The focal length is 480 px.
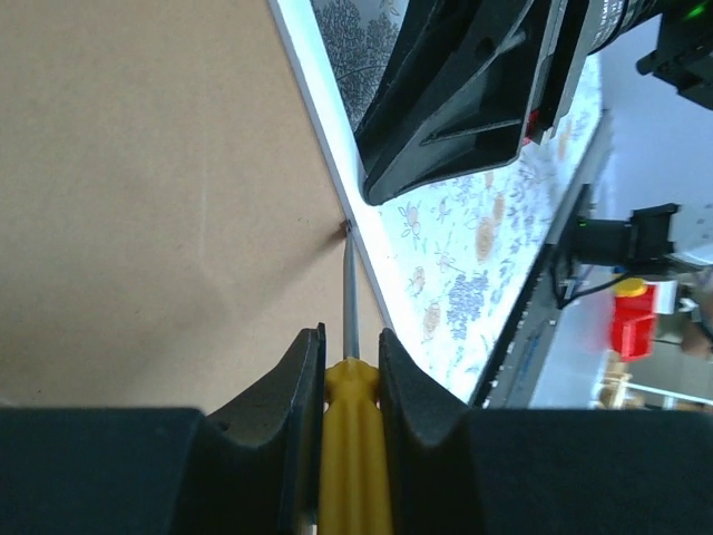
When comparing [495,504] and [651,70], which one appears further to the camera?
[651,70]

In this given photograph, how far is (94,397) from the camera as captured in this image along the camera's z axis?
133mm

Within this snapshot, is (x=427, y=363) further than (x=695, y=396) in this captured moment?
No

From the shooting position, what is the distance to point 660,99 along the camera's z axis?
2.549 feet

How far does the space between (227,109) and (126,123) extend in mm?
36

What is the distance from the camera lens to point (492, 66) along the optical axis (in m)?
0.199

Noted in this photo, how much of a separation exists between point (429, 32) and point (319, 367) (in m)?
0.156

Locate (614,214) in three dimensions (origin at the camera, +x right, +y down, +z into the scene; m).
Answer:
(0.515, -0.106, 0.948)

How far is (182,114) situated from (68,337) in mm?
72

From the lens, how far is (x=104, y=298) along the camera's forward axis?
13.2cm

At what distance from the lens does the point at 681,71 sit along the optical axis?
25.3 cm

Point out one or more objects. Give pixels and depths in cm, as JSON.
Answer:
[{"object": "yellow-handled screwdriver", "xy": [351, 428], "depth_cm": 10.3}]

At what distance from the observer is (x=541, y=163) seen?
0.528 m

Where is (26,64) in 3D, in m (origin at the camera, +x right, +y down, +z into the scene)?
(-0.078, -0.048, 0.113)

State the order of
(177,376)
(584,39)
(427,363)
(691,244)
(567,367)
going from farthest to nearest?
(567,367) → (691,244) → (427,363) → (584,39) → (177,376)

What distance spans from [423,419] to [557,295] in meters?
0.594

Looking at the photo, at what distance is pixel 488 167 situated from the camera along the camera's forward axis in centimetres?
23.3

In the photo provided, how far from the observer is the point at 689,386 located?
12.916ft
